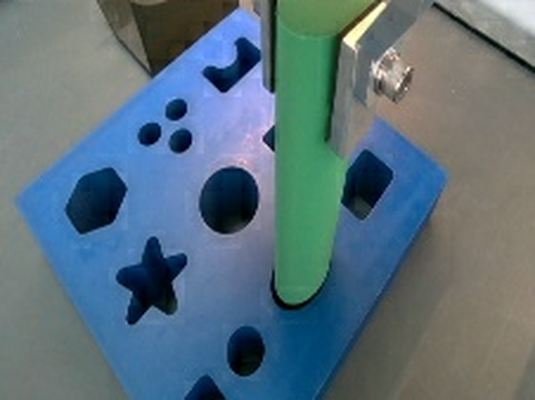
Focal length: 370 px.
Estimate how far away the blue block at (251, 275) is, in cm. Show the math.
Real size: about 23.1 cm
Opposite edges: (83, 141), (346, 350)
Apparent size = sqrt((346 - 83)^2 + (350 - 141)^2) = 336 px
Distance = focal length * real size / apparent size = 370 * 23.1 / 336 = 25.4 cm
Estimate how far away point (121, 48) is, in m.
0.412
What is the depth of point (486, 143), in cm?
35.4
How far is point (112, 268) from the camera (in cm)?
24.4
